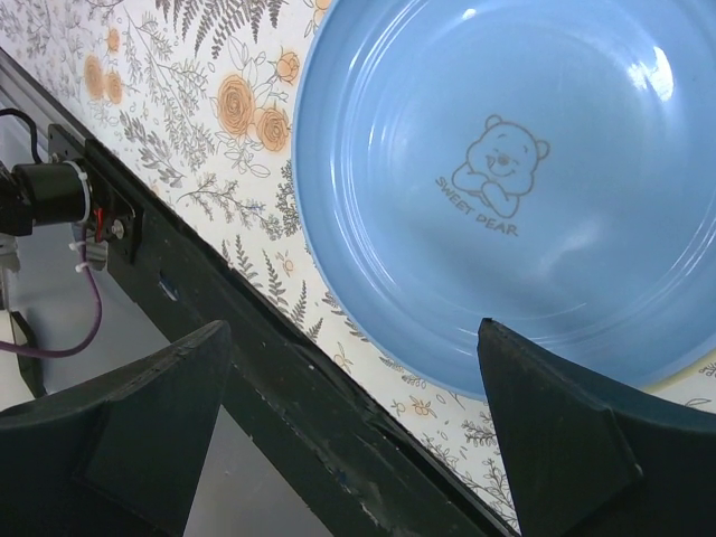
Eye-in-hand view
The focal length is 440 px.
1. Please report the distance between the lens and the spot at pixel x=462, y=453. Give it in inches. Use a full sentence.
The spot at pixel x=462, y=453 is at a depth of 10 inches.
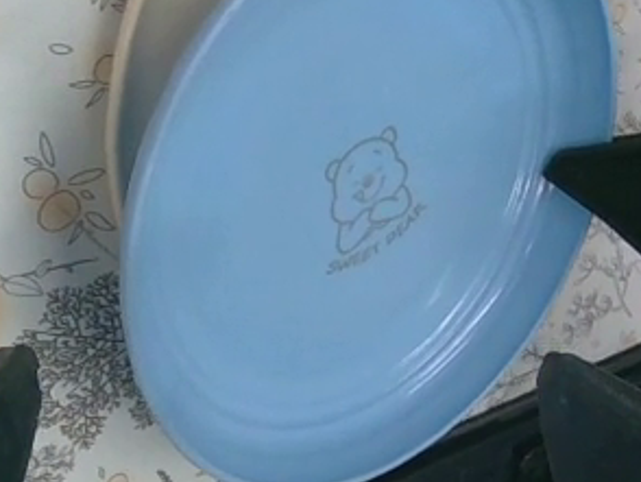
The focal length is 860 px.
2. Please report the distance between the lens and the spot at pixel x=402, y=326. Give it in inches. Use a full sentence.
The spot at pixel x=402, y=326 is at a depth of 13 inches.
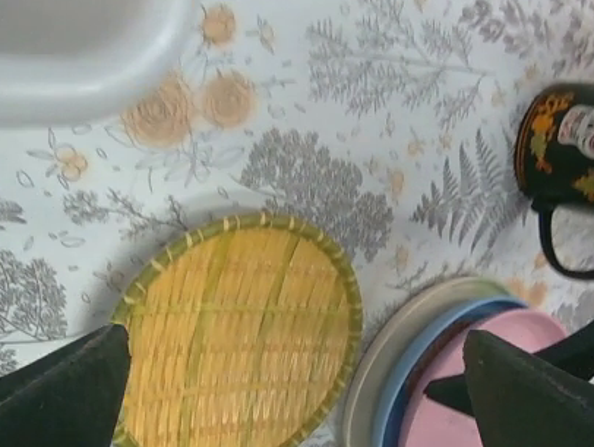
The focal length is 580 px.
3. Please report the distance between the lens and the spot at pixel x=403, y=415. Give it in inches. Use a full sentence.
The spot at pixel x=403, y=415 is at a depth of 16 inches.
